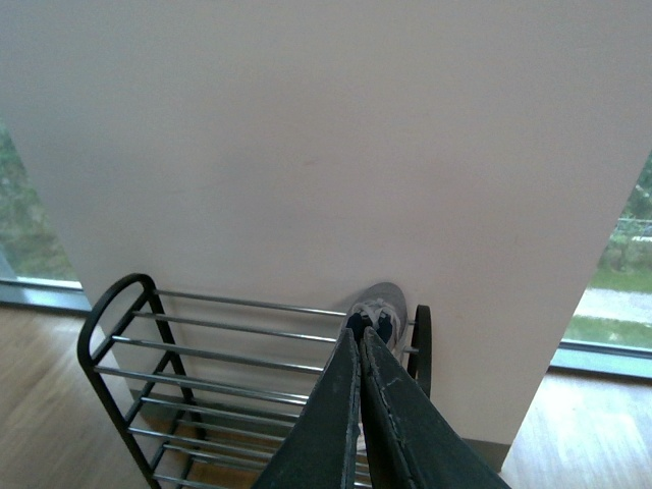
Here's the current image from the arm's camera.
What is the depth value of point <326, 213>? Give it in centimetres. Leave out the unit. 61.5
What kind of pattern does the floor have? Wood grain
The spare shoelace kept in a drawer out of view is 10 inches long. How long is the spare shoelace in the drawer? The spare shoelace is 10 inches long.
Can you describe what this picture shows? A dark gripper points toward a rack with black ends and metal bars holding a grey sneaker, in front of a pale wall with windows on either side.
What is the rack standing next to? The rack is next to a plain, pale wall.
